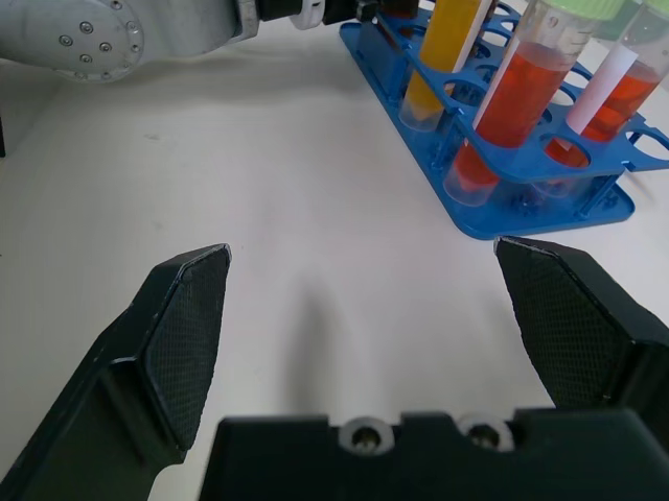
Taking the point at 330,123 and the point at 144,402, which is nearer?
the point at 144,402

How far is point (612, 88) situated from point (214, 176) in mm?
201

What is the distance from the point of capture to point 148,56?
22.5 cm

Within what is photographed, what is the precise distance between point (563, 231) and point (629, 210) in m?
0.056

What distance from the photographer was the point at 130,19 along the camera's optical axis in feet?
0.671

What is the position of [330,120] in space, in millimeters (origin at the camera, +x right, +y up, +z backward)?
(1, 81, -258)

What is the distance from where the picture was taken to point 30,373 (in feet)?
0.441

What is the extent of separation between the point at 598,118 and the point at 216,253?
21.2 centimetres

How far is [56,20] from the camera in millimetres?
193

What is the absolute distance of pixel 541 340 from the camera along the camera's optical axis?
0.084 metres

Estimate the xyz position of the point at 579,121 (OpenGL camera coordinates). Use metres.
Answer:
(0.132, 0.068, -0.216)

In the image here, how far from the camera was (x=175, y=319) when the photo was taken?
0.229ft

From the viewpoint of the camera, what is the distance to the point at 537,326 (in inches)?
3.36

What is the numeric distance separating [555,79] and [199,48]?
183 millimetres

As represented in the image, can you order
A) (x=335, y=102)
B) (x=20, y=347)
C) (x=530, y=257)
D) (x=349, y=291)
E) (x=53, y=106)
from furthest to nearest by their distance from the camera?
(x=335, y=102), (x=53, y=106), (x=349, y=291), (x=20, y=347), (x=530, y=257)

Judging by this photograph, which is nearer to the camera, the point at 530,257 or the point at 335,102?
the point at 530,257

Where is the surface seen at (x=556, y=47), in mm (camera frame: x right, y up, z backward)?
(91, 82, -165)

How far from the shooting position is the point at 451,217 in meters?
0.222

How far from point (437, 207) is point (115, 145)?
0.171 m

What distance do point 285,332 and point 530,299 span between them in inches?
3.76

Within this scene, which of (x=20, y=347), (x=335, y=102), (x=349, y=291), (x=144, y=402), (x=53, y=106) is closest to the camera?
(x=144, y=402)

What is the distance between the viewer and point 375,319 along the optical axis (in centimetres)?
17.1

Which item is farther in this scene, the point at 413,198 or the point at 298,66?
the point at 298,66
